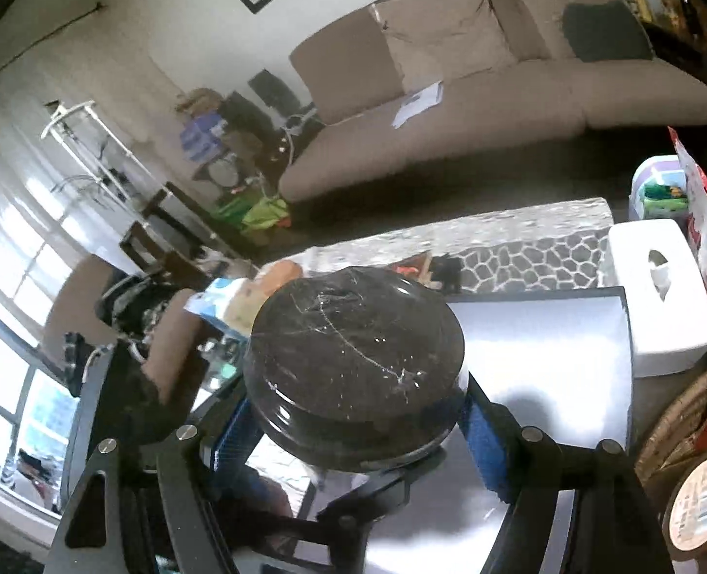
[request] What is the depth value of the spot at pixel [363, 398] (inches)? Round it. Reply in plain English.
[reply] Seen from the camera, the spot at pixel [363, 398] lies at a depth of 3 in.
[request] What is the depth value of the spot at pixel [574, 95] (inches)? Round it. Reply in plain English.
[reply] Seen from the camera, the spot at pixel [574, 95] lies at a depth of 23 in.
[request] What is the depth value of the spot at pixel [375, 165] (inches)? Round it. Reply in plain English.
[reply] Seen from the camera, the spot at pixel [375, 165] lies at a depth of 40 in.
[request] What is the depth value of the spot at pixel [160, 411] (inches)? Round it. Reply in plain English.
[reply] Seen from the camera, the spot at pixel [160, 411] lies at a depth of 5 in.
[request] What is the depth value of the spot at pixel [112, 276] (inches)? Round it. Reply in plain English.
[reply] Seen from the camera, the spot at pixel [112, 276] lies at a depth of 42 in.
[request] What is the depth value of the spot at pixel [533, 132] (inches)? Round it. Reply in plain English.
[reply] Seen from the camera, the spot at pixel [533, 132] lies at a depth of 27 in.
